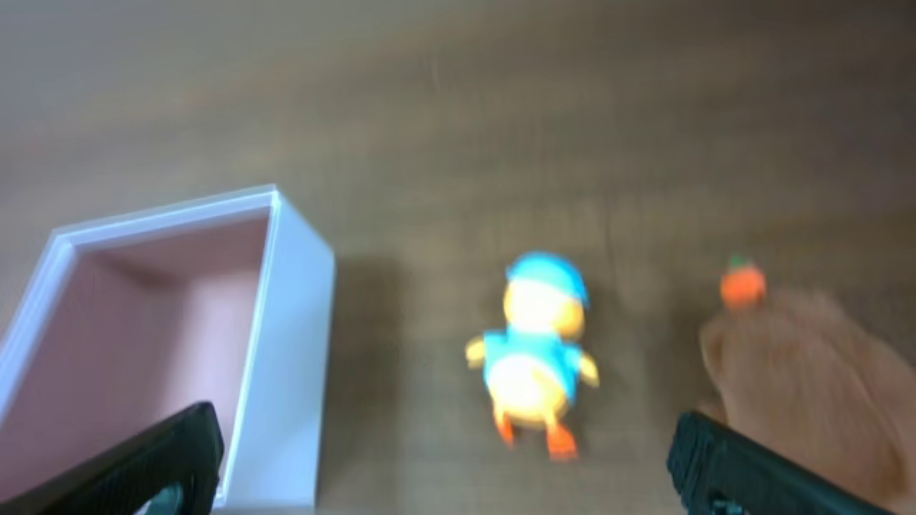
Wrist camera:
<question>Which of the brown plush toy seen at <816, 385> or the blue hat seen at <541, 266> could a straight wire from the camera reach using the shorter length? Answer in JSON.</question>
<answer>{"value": "the brown plush toy"}</answer>
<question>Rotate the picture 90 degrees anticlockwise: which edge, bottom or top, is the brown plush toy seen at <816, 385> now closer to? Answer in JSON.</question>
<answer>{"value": "top"}</answer>
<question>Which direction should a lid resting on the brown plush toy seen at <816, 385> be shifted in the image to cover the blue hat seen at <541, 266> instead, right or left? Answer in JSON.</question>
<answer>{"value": "left"}</answer>
